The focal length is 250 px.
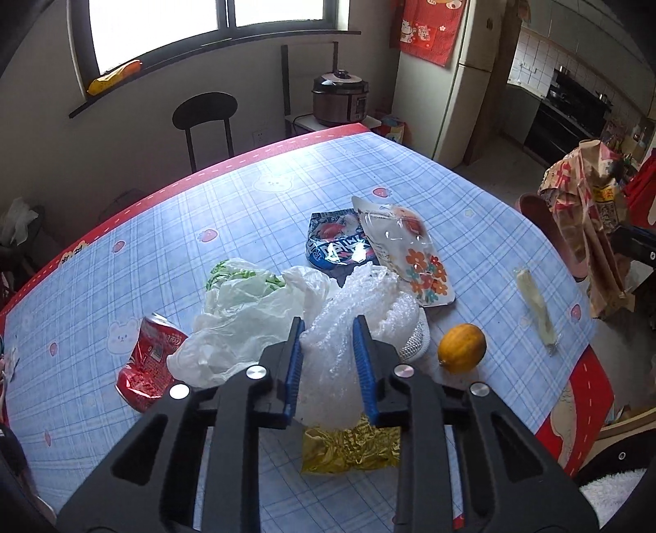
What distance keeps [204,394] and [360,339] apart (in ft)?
0.214

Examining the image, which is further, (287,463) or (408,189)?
(408,189)

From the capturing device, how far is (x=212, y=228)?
1.099 ft

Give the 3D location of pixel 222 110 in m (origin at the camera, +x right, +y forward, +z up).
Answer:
(-0.370, 0.708, 0.534)

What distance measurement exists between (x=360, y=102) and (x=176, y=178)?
3.249 ft

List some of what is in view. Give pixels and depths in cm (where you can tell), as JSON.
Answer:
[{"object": "blue snack packet", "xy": [336, 245], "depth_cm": 28.8}, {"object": "blue checked table", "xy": [163, 229], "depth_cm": 33.5}, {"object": "clear bubble wrap", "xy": [348, 318]}, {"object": "clear flowered pouch", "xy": [410, 254]}, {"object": "pale wrapper strip", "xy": [537, 308], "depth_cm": 25.8}, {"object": "orange fruit", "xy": [461, 348], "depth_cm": 20.2}]

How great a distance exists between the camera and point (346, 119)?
1.083 metres

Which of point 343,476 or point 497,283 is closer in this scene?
point 343,476

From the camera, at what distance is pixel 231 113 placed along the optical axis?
0.729 metres

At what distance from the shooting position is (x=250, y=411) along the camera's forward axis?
0.062 meters

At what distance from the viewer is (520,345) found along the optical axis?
0.781 feet

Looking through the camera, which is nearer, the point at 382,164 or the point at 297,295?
the point at 297,295

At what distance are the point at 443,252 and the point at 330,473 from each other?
11.63 inches

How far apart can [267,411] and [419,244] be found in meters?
0.284

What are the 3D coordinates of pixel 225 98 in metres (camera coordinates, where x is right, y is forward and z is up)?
(-0.353, 0.681, 0.565)

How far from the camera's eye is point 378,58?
1272 millimetres

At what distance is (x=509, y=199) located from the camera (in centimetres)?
160.2

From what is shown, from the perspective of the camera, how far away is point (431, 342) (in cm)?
24.8
